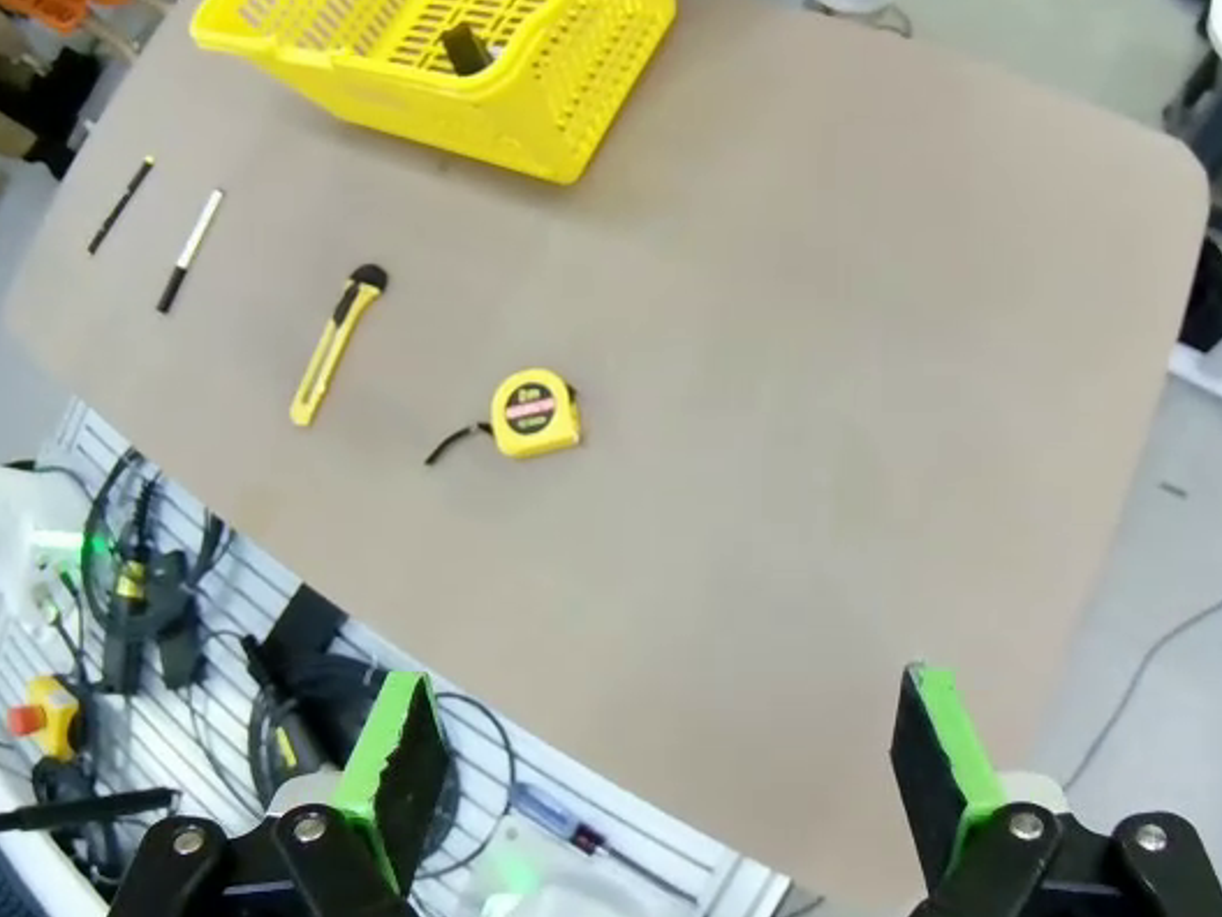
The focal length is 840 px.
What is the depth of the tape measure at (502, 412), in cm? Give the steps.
Real size ~ 5.3 cm
Opposite edges: (500, 382), (505, 454)
Size in the image = sqrt((505 - 500)**2 + (454 - 382)**2) = 72 px
Distance = focal length * real size / size in the image = 840 * 5.3 / 72 = 61.8 cm
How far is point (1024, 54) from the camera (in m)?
1.597
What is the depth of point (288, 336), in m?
0.684
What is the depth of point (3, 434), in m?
2.018
